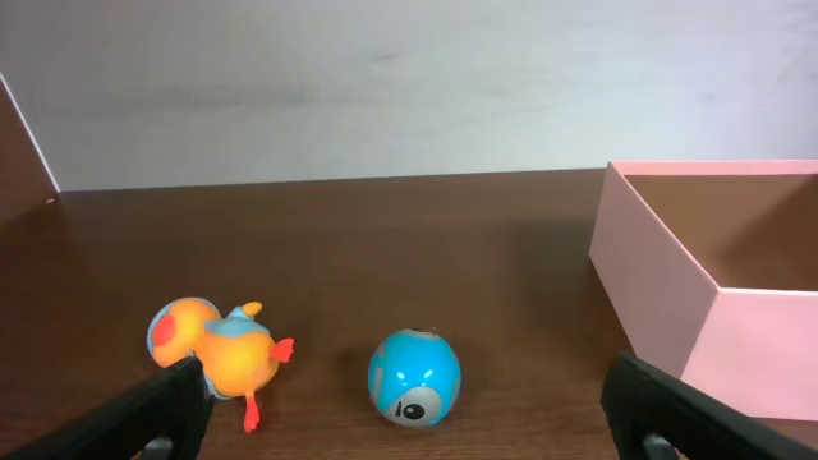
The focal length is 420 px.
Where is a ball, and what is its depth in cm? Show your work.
Pixel: (413, 364)
Edge pixels: (414, 330), (414, 426)
Apparent size = 426 - 330 = 96 px
True size ~ 5.6 cm
Distance from the camera = focal length * true size / apparent size = 420 * 5.6 / 96 = 24.5 cm
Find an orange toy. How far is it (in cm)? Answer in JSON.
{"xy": [231, 344], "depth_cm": 27.3}
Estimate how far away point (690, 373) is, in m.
0.250
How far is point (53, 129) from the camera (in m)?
0.584
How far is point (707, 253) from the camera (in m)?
0.414
